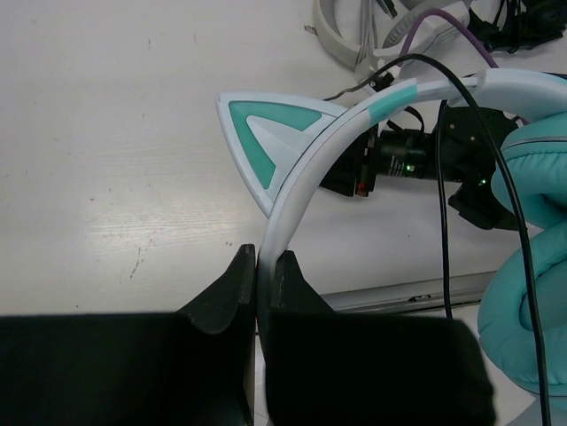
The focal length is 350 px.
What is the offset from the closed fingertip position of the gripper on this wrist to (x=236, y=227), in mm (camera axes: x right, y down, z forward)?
(-57, -1, 327)

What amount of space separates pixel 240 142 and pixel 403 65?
0.434m

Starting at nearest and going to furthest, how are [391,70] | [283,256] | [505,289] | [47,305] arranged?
[283,256], [505,289], [391,70], [47,305]

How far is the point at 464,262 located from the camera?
511mm

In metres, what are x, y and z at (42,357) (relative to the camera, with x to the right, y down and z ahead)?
(-0.022, 0.013, 0.032)

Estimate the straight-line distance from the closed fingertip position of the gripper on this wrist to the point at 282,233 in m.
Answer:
0.026

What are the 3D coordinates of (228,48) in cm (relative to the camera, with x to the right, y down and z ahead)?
(-8.0, -24.1, 49.7)

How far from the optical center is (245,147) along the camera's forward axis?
13.4 cm

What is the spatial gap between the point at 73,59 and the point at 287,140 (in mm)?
478

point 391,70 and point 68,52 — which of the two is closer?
point 391,70

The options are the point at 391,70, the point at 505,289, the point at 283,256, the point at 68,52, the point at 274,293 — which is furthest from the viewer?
the point at 68,52

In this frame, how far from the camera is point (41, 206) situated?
1.469 ft

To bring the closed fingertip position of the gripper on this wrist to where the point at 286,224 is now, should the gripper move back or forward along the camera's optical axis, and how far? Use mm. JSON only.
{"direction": "back", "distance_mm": 24}

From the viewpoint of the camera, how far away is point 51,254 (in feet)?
1.458

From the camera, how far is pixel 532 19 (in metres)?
0.501

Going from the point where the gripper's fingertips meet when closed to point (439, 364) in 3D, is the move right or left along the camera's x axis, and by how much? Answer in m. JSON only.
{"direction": "right", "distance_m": 0.020}

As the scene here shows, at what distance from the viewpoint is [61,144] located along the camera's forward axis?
0.458m

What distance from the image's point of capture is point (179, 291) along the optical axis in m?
0.460

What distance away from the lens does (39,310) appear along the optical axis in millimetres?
437

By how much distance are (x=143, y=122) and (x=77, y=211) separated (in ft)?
0.484

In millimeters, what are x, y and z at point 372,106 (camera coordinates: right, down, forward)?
(32, -40, 126)

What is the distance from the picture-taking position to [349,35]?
0.520 meters

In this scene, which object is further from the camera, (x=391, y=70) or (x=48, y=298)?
(x=48, y=298)

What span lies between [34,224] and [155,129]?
0.198m

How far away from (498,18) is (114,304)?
706 mm

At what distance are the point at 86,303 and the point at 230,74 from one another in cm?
36.4

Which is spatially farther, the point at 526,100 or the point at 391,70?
the point at 391,70
